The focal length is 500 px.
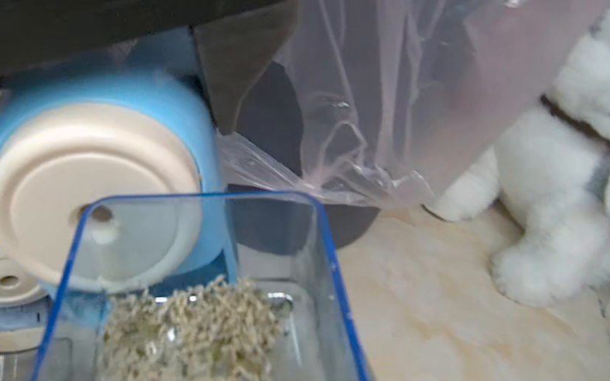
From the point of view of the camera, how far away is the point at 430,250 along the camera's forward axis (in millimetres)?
442

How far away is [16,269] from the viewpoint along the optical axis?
0.21 m

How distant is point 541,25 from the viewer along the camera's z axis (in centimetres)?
27.3

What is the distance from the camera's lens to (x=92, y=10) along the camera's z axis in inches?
3.10

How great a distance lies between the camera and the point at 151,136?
0.337 feet

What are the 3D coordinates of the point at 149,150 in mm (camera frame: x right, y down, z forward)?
(-33, -8, 101)

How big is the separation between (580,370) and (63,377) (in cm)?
39.8

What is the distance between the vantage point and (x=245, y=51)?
10.2 centimetres

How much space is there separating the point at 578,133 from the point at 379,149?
19.1 centimetres

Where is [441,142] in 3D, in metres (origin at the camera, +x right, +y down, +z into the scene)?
(0.070, -0.026, 0.297)

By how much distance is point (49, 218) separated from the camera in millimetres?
103

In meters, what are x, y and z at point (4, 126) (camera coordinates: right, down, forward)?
(-0.066, -0.013, 0.098)

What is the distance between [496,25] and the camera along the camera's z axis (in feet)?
0.86

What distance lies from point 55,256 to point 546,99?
0.39 meters

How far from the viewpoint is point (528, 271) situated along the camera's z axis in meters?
0.42
